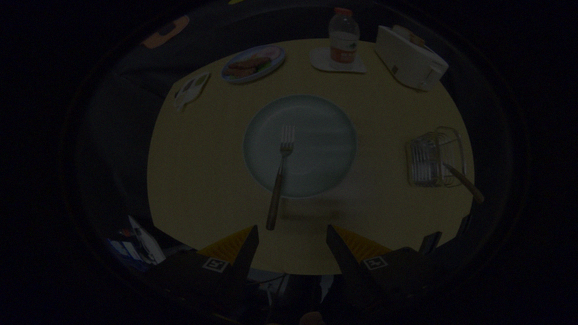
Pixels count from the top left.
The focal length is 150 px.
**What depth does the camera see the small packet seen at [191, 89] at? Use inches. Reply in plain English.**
The range from the camera to the small packet seen at [191, 89] is 13.8 in.

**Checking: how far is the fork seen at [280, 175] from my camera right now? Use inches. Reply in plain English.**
The camera sees the fork seen at [280, 175] at a depth of 9.3 in.

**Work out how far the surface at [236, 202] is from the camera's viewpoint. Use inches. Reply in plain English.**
By my estimate, the surface at [236, 202] is 10.7 in from the camera.

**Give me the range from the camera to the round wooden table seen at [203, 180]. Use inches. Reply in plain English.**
By my estimate, the round wooden table seen at [203, 180] is 11.7 in from the camera.

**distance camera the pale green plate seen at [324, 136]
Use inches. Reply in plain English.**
The pale green plate seen at [324, 136] appears at a camera distance of 10.0 in.

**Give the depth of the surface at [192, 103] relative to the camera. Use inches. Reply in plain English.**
The distance from the camera to the surface at [192, 103] is 14.4 in.

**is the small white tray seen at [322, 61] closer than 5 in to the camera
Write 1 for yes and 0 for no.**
0

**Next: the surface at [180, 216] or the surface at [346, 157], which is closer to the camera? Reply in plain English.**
Between the surface at [180, 216] and the surface at [346, 157], the lens is nearest to the surface at [346, 157].

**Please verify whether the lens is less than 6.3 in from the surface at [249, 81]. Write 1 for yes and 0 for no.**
0

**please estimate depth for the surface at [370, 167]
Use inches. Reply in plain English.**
The surface at [370, 167] is at a depth of 9.1 in.

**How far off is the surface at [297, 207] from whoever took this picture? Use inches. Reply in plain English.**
Measured from the camera, the surface at [297, 207] is 9.8 in away.

